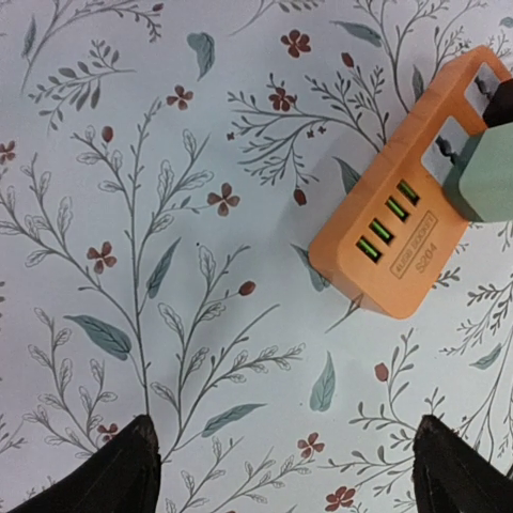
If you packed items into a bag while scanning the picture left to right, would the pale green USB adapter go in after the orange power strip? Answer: Yes
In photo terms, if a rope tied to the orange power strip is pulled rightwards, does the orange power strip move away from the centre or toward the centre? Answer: Away from the centre
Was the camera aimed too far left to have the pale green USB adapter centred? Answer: Yes
